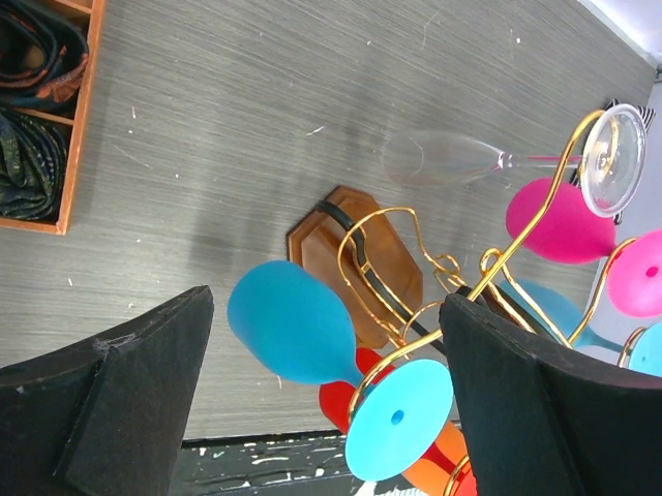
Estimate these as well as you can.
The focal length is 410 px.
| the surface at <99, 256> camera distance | 37.8 cm |
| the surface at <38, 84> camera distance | 28.0 cm |
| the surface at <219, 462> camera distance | 47.9 cm |
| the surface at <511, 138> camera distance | 61.2 cm |
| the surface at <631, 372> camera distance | 7.7 cm |
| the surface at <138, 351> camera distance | 9.1 cm |
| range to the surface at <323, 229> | 47.0 cm |
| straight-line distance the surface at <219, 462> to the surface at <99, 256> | 28.1 cm |
